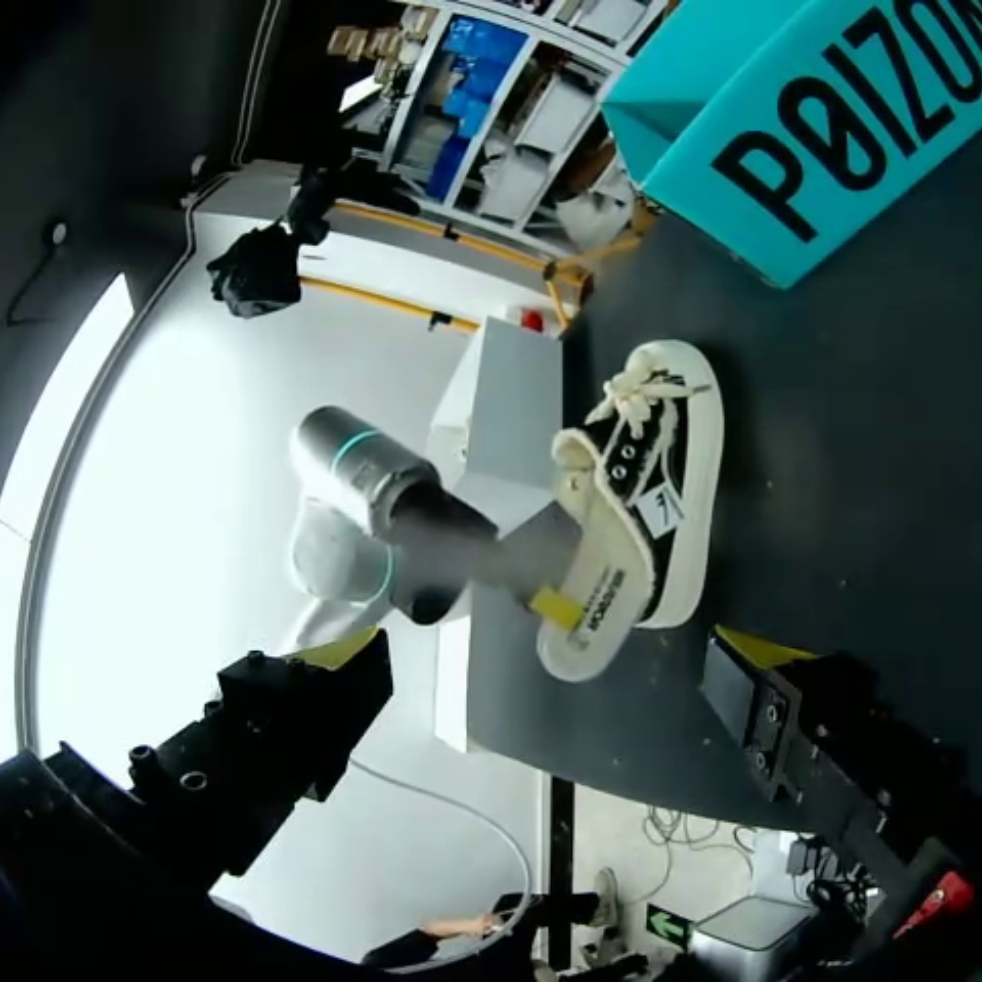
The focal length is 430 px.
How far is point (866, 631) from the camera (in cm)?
19.1
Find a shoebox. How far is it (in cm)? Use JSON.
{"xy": [755, 162], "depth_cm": 19.7}
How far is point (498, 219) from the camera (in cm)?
215.3
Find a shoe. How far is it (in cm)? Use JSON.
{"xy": [641, 465], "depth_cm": 32.3}
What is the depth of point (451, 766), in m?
1.431
